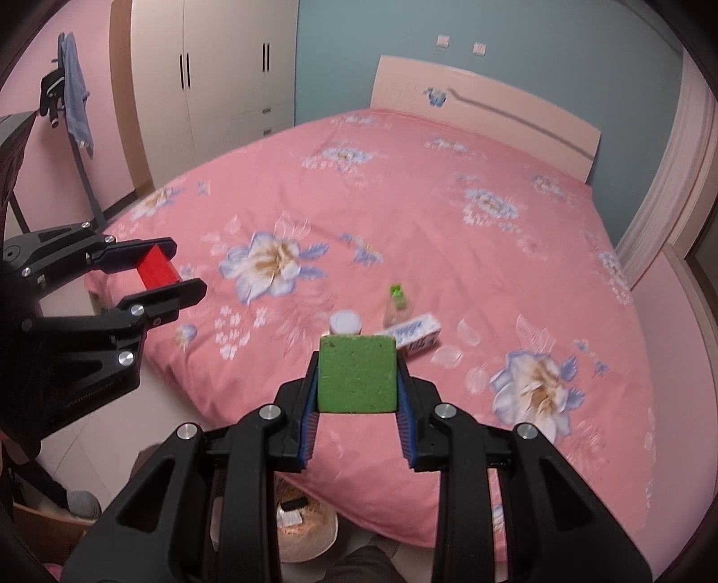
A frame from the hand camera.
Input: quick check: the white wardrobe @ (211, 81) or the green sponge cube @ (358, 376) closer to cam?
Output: The green sponge cube
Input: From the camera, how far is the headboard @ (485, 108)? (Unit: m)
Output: 1.494 meters
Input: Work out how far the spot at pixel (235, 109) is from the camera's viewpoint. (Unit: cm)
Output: 173.9 centimeters
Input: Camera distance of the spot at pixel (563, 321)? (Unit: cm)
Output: 52.2 centimeters
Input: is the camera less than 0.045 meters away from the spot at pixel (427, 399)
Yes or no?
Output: No
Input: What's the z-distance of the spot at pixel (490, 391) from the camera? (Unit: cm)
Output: 40.6 centimeters
